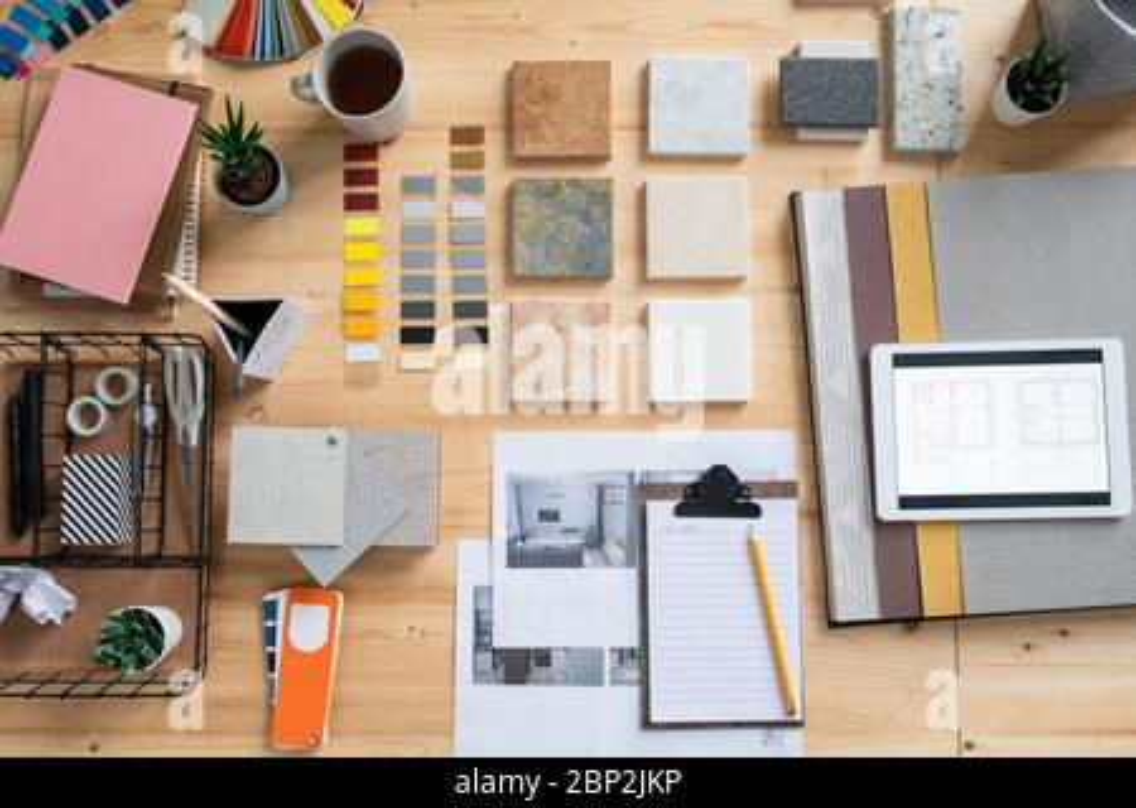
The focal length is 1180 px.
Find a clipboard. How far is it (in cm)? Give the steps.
Location: (710, 506)
Edge pixels: (695, 728), (720, 465)
Size in the image = √((720 - 695)² + (728 - 465)²) = 264 px
Physical size ≈ 25.2 cm
Distance from the camera = focal length · physical size / size in the image = 1180 · 25.2 / 264 = 112.6 cm
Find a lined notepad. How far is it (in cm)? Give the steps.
Location: (718, 617)
Edge pixels: (715, 723), (723, 518)
Size in the image = √((723 - 715)² + (723 - 518)²) = 205 px
Physical size ≈ 19.4 cm
Distance from the camera = focal length · physical size / size in the image = 1180 · 19.4 / 205 = 111.7 cm
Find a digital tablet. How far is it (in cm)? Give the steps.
Location: (1000, 430)
Edge pixels: (874, 430), (1127, 430)
Size in the image = 1127 - 874 = 253 px
Physical size ≈ 23.9 cm
Distance from the camera = focal length · physical size / size in the image = 1180 · 23.9 / 253 = 111.5 cm
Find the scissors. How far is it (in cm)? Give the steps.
Location: (185, 417)
Edge pixels: (183, 347), (195, 544)
Size in the image = √((195 - 183)² + (544 - 347)²) = 197 px
Physical size ≈ 18.5 cm
Distance from the camera = focal length · physical size / size in the image = 1180 · 18.5 / 197 = 110.8 cm
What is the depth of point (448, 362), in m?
1.14
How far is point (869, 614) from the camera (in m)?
1.10
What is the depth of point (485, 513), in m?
1.13
